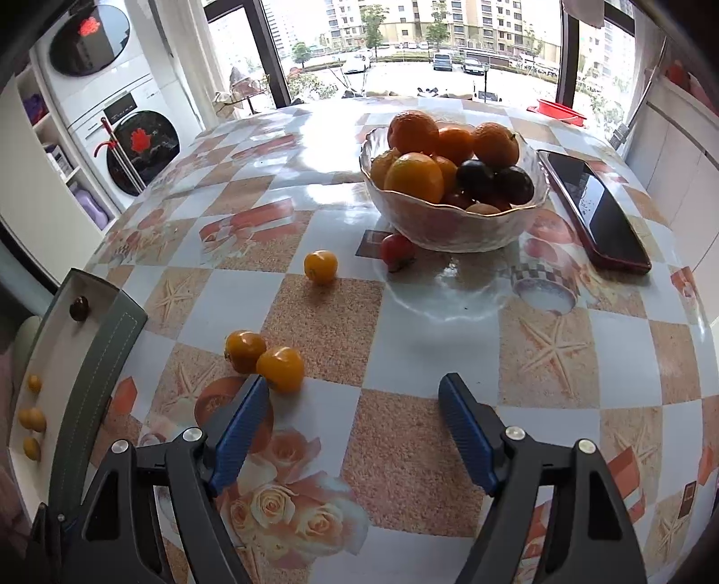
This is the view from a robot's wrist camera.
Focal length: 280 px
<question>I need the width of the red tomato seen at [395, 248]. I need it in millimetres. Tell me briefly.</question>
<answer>20 mm or so.</answer>
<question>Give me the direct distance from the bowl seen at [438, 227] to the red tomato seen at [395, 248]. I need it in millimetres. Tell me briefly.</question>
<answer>~29 mm</answer>
